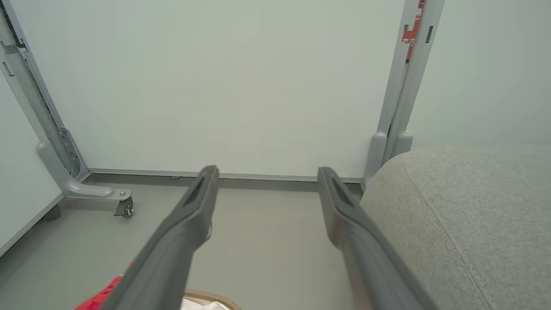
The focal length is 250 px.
From the camera's viewpoint, the closer of the spot at pixel column 309, row 216 and the spot at pixel column 514, row 303 is the spot at pixel column 514, row 303.
Between the spot at pixel column 313, row 21 and the spot at pixel column 88, row 246, the object deeper in the scene is the spot at pixel column 88, row 246.
Looking through the camera, the spot at pixel column 284, row 101 is about 25.9 inches away.
